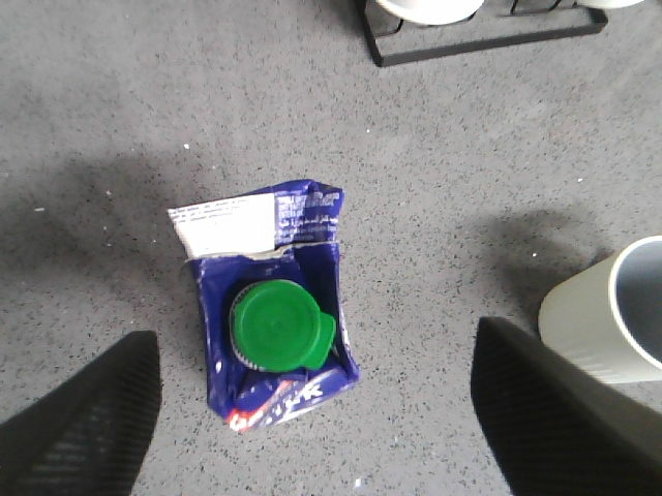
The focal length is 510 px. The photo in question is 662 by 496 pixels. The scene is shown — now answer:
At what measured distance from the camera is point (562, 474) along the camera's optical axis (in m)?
0.077

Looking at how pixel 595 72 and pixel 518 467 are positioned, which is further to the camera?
pixel 595 72

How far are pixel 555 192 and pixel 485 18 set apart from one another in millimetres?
186

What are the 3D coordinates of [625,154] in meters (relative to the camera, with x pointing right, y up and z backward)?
(0.256, 0.061, -0.445)

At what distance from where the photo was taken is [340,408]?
1.180 ft

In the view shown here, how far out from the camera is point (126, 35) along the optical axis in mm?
457

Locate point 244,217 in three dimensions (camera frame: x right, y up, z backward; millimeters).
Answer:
(-32, 3, -185)

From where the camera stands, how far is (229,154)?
0.424 meters

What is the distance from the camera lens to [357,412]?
1.180ft

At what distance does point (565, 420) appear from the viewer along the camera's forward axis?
76 millimetres

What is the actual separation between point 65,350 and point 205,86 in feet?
0.785

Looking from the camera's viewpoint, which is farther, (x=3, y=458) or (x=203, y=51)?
(x=203, y=51)

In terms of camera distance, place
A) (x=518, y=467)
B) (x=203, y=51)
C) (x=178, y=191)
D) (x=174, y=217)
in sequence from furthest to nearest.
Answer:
(x=203, y=51), (x=178, y=191), (x=174, y=217), (x=518, y=467)

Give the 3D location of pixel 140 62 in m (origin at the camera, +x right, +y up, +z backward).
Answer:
(-0.168, 0.143, -0.448)

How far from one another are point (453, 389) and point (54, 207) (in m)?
0.331

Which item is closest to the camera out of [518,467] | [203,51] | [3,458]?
[3,458]

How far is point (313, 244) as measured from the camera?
191mm

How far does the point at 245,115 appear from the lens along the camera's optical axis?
43.9 cm

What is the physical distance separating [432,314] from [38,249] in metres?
0.301

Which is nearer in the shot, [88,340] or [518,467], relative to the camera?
[518,467]

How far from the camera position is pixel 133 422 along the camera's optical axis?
0.301 feet

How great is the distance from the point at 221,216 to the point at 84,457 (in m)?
0.114

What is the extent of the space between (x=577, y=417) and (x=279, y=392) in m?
0.138
